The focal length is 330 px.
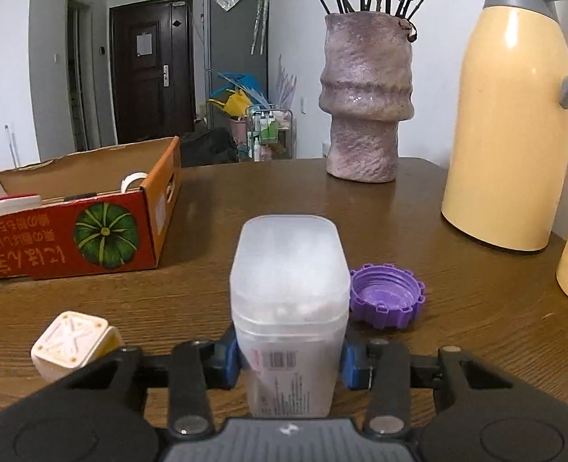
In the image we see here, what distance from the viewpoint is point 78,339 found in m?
0.148

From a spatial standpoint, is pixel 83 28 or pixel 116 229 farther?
pixel 83 28

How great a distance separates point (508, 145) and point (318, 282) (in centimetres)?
27.5

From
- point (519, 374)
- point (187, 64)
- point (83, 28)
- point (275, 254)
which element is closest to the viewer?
point (275, 254)

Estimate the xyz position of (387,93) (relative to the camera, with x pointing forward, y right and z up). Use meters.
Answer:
(0.397, 0.134, 0.182)

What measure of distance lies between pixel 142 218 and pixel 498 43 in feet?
1.180

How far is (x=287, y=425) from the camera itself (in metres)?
0.055

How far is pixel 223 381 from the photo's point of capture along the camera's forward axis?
9.3 centimetres

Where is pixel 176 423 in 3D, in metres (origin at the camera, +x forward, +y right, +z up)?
(0.055, -0.021, -0.037)

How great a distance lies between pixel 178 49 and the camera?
12.879 feet

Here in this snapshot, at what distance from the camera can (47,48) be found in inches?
81.34

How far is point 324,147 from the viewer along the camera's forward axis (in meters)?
1.484

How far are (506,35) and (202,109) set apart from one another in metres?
4.506

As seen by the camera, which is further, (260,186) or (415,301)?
(260,186)

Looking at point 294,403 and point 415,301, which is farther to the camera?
point 415,301

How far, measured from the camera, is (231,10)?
2.426 m

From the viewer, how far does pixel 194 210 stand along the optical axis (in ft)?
1.251

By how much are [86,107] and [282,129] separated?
2844mm

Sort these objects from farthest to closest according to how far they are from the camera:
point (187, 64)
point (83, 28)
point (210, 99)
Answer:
point (187, 64), point (83, 28), point (210, 99)

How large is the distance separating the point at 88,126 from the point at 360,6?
12.975 feet

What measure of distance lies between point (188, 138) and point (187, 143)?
0.032 metres

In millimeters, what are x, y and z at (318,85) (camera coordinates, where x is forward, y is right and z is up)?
(1480, 160, 693)

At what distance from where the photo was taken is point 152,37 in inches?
147.65
